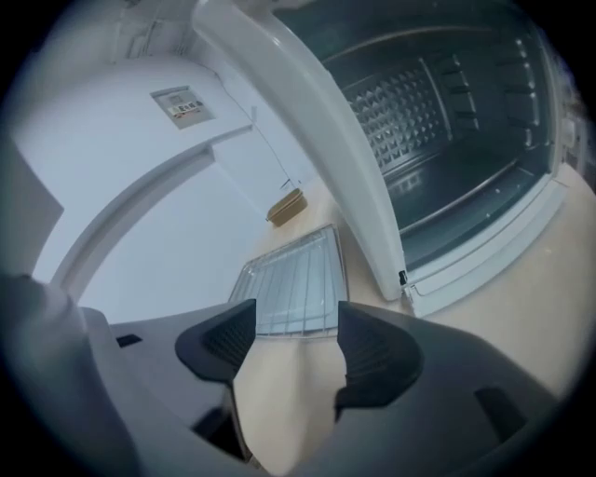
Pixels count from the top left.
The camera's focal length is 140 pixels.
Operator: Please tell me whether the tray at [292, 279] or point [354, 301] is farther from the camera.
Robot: the tray at [292, 279]
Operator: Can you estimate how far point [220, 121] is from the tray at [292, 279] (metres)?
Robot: about 1.623 metres
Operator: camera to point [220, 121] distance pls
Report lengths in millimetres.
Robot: about 1057 millimetres
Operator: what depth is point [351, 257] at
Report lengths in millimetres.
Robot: about 231 millimetres
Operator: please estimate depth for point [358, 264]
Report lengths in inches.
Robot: about 8.4 inches
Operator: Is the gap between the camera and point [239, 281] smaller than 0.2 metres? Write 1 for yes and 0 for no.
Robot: 0
